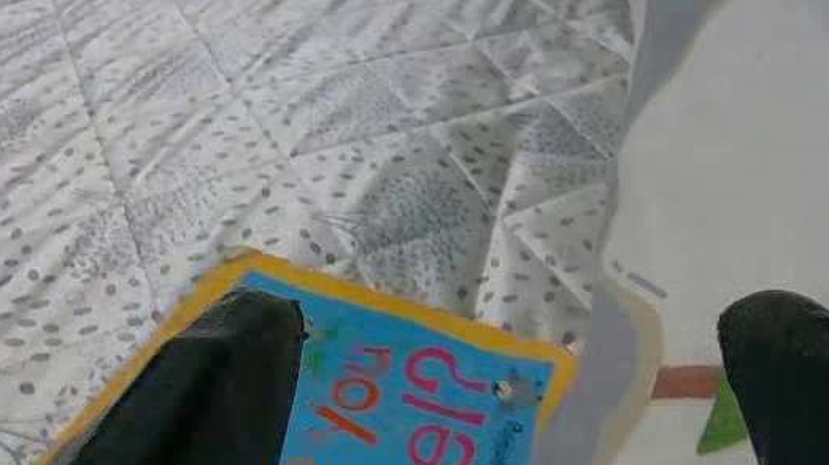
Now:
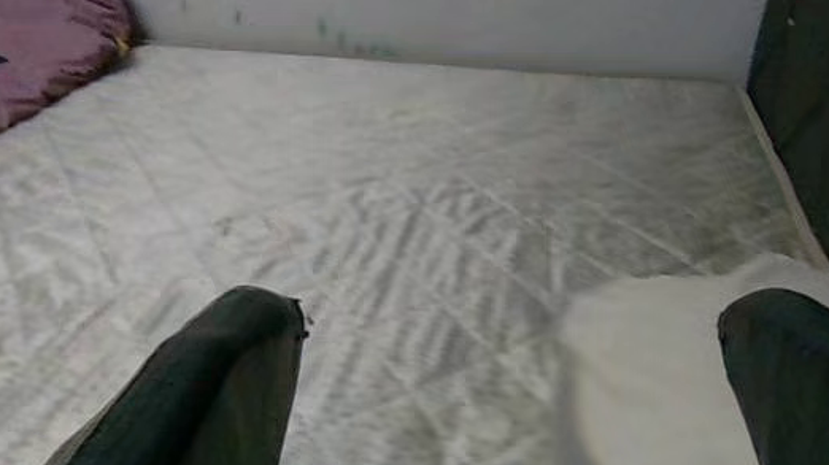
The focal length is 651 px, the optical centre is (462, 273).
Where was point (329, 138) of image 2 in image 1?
out of view
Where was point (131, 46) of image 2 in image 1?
out of view
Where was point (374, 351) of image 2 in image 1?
[430, 12]
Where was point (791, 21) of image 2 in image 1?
out of view
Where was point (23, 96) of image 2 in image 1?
out of view
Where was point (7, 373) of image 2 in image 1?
[34, 13]
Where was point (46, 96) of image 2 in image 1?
out of view
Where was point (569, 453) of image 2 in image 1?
out of view
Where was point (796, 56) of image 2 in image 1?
out of view
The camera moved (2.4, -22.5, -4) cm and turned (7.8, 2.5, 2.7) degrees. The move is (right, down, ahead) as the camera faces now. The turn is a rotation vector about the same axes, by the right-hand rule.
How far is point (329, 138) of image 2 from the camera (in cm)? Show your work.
Same point in image 1: out of view, so can't triangulate
Depth by eye ≈ 102.2 cm
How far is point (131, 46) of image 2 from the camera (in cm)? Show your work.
Same point in image 1: out of view, so can't triangulate
Depth by eye ≈ 137.2 cm
